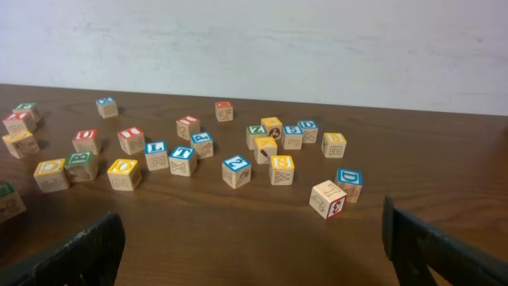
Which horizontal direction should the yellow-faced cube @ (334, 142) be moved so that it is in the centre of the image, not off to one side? Left.
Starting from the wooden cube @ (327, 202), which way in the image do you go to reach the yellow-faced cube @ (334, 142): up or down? Up.
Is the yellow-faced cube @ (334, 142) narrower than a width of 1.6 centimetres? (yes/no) No.
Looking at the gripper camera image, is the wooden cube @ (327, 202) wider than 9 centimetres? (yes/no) No.
